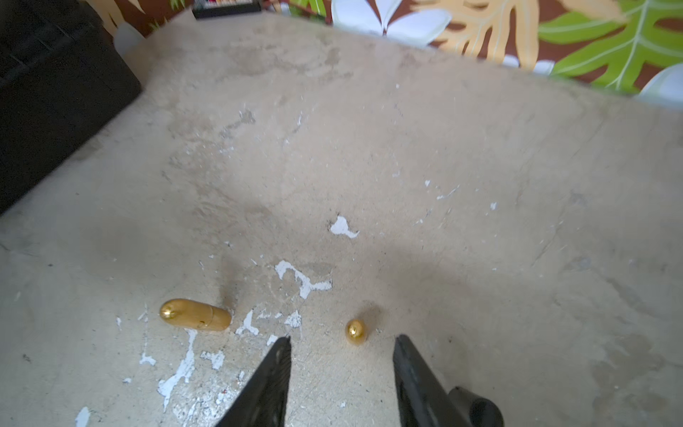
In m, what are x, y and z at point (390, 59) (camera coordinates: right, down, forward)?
(0.083, -0.233, 0.390)

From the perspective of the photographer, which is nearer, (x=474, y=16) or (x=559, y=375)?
(x=559, y=375)

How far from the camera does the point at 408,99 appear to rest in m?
0.345

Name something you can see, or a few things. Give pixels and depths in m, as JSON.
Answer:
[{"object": "small gold cap", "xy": [356, 331], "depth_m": 0.182}, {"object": "longer gold capsule", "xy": [194, 314], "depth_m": 0.182}]

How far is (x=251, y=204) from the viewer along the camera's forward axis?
288mm

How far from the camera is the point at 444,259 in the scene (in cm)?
23.8

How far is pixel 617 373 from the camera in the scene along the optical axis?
0.186 meters

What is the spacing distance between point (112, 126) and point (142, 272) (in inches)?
10.26

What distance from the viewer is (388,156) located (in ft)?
0.988

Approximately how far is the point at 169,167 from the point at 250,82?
179mm

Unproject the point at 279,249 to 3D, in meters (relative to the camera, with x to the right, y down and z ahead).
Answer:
(-0.065, 0.036, 0.258)

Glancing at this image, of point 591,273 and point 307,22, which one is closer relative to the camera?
point 591,273

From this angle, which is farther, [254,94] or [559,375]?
[254,94]

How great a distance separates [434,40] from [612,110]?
0.885 feet

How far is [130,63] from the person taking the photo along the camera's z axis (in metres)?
0.451

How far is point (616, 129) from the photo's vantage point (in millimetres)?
290

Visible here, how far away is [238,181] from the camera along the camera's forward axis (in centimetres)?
30.4

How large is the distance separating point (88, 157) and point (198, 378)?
0.351 meters
